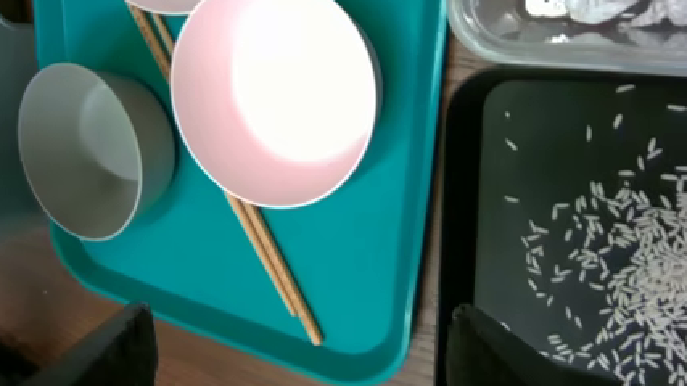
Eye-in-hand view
What's the lateral misalignment of the pink bowl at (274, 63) relative to the jaws?

16 mm left or so.

With 500 mm more along my pointing direction, would I still be short of the pink bowl? (Y/N)

N.

